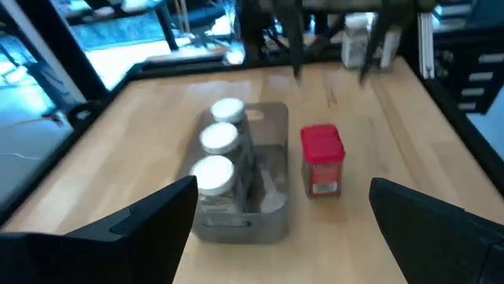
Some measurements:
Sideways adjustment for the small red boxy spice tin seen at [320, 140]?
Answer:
right 7.1 cm
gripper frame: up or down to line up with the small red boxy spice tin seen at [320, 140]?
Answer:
down
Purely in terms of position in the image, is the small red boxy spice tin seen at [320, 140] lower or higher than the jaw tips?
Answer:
higher
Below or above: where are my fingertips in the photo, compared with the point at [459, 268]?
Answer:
above
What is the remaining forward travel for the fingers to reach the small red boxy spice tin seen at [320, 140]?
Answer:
approx. 20.0 cm
